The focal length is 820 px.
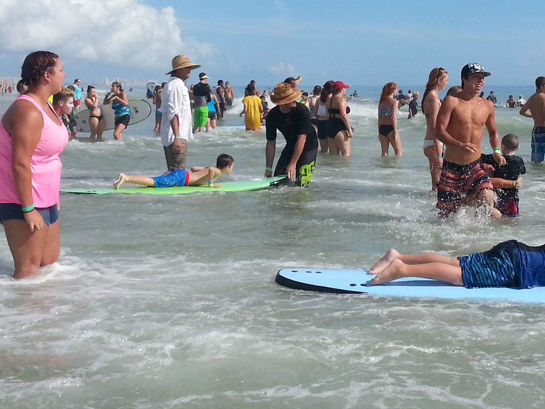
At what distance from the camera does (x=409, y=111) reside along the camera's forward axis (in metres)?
36.5

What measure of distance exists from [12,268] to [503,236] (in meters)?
4.70

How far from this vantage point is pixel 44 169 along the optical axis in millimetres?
6021

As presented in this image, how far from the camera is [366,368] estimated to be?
4674mm

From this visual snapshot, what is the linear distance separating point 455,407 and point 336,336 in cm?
129

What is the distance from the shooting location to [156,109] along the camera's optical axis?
117 ft

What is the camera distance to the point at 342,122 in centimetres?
1799

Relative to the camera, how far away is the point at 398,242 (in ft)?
27.4

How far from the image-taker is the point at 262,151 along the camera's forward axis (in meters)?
21.8

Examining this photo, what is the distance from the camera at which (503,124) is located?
119 feet

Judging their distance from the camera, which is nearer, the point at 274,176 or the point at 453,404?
the point at 453,404

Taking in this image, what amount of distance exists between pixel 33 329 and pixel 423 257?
2.76m

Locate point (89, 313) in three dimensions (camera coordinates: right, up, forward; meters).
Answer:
(-1.21, -0.71, 5.86)

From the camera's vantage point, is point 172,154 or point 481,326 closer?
point 481,326

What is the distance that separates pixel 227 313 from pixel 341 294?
2.97 feet

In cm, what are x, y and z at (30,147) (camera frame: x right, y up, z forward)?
(-161, 40, 577)

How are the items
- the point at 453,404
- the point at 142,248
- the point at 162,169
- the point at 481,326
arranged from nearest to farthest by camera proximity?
1. the point at 453,404
2. the point at 481,326
3. the point at 142,248
4. the point at 162,169

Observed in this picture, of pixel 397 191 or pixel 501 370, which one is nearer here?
pixel 501 370

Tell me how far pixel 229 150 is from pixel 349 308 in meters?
16.1

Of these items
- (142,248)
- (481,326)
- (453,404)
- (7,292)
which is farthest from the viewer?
(142,248)

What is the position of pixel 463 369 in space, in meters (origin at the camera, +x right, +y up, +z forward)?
(1.06, -0.91, 4.60)

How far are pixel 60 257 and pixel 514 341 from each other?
4332 mm

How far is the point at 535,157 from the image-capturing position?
15.3 meters
